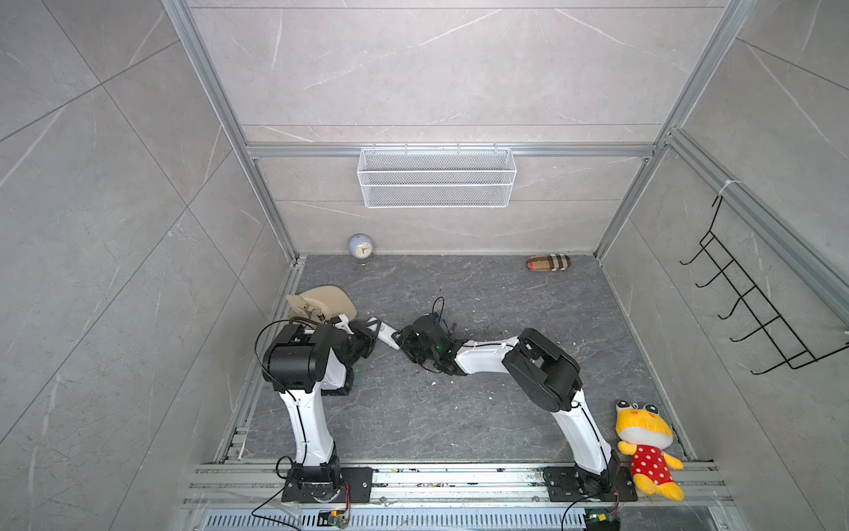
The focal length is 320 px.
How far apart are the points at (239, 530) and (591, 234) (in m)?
1.344
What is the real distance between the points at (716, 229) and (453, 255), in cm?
75.9
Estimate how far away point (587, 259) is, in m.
1.237
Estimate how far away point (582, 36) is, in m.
0.742
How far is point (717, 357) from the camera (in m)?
0.777
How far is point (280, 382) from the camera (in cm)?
55.5
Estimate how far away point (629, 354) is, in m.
0.975
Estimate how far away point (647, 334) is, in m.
1.025
